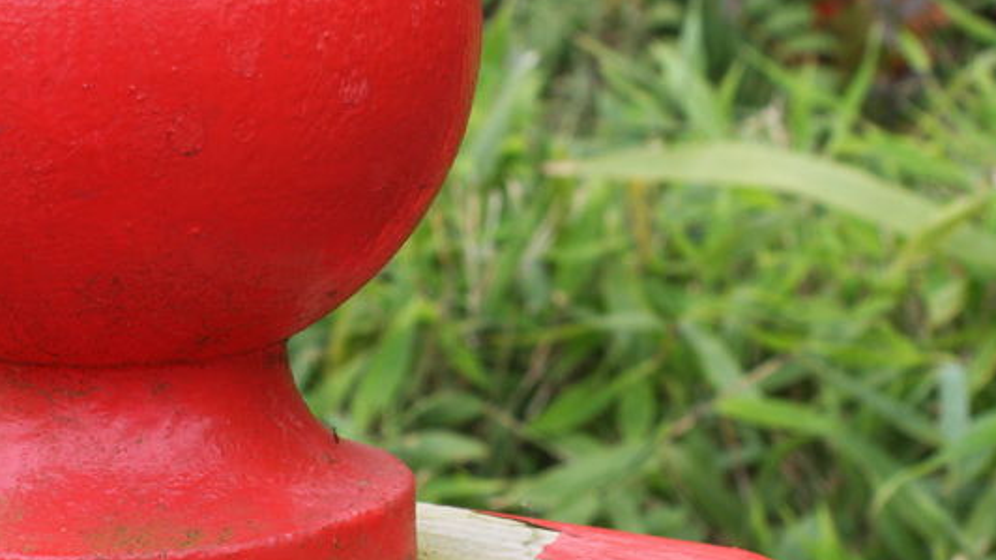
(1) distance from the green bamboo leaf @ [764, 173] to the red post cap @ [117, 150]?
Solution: Roughly 81.2cm.
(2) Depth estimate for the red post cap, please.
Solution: It's roughly 47.7cm from the lens.
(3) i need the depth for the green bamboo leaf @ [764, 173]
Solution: 128.0cm from the camera.
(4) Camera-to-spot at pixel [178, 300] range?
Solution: It's 49.9cm away.
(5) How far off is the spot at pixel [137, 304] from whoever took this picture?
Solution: 49.6cm or so.
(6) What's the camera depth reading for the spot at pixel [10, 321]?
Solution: About 50.0cm from the camera.
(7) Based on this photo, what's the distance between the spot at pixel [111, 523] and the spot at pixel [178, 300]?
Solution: I get 3.7cm.
